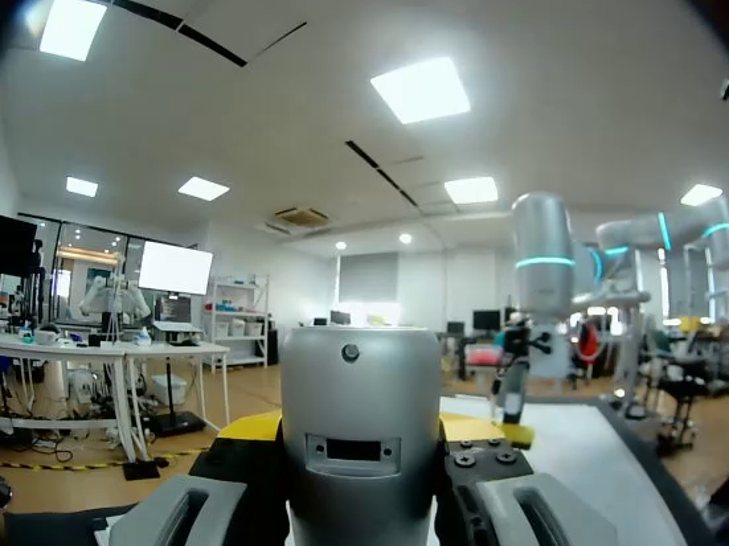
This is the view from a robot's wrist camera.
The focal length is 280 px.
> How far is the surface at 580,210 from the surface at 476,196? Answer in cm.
178 centimeters
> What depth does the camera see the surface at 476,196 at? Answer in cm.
342 centimeters
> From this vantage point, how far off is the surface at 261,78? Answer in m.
1.63 meters
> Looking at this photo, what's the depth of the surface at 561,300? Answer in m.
0.33 meters
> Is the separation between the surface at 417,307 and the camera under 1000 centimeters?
Yes
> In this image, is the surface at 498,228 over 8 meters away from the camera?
No
